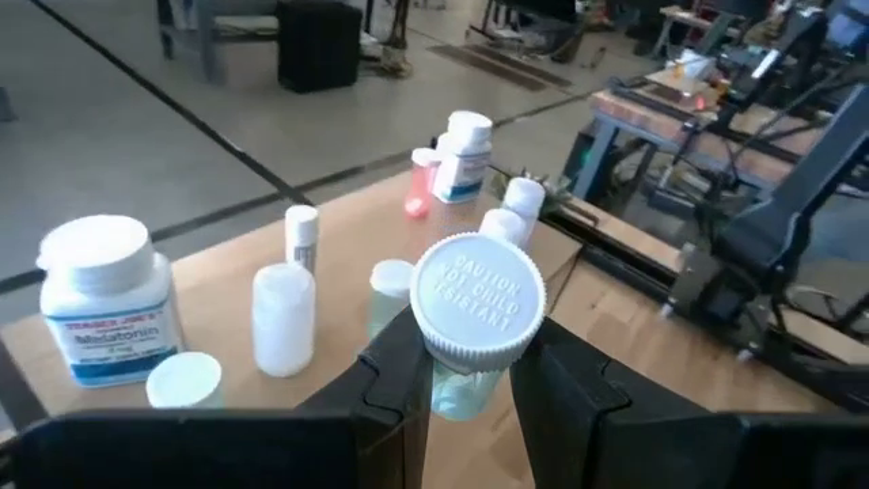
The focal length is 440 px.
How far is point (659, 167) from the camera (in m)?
2.594
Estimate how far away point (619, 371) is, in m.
0.070
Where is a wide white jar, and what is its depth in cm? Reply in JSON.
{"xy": [107, 298], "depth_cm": 19.7}
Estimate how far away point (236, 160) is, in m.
2.334
